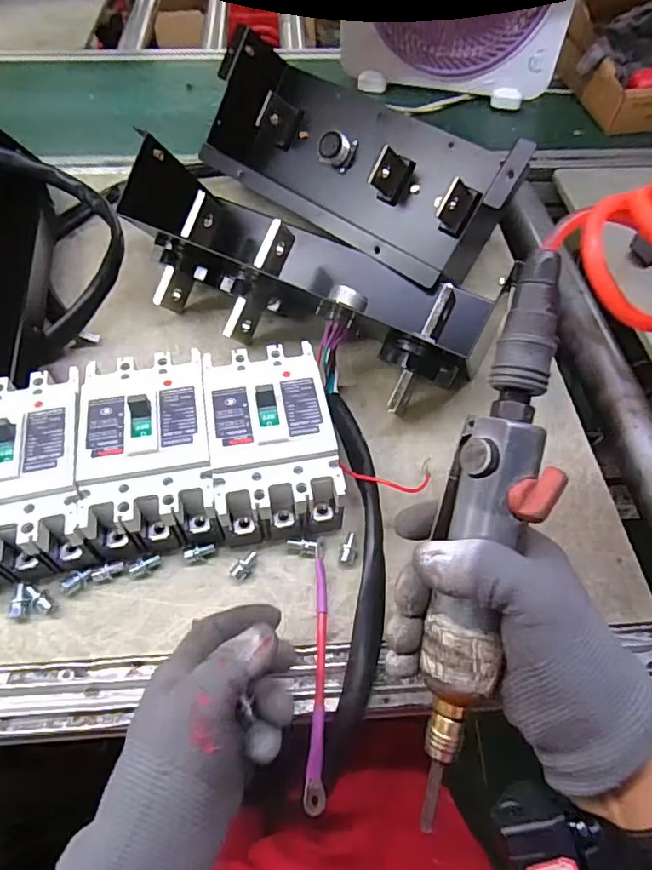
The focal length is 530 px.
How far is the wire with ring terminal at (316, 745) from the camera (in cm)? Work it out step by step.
Edges: (316, 545), (314, 817)
Real size parallel to the image plane ≈ 19.0 cm
Size in the image = sqrt((316 - 314)^2 + (817 - 545)^2) = 272 px
Distance from the camera = focal length * real size / size in the image = 530 * 19.0 / 272 = 37.0 cm
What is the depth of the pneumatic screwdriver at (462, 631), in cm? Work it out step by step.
Edges: (549, 252), (426, 832)
Real size parallel to the image plane ≈ 29.4 cm
Size in the image = sqrt((549 - 426)^2 + (832 - 252)^2) = 593 px
Distance from the camera = focal length * real size / size in the image = 530 * 29.4 / 593 = 26.3 cm
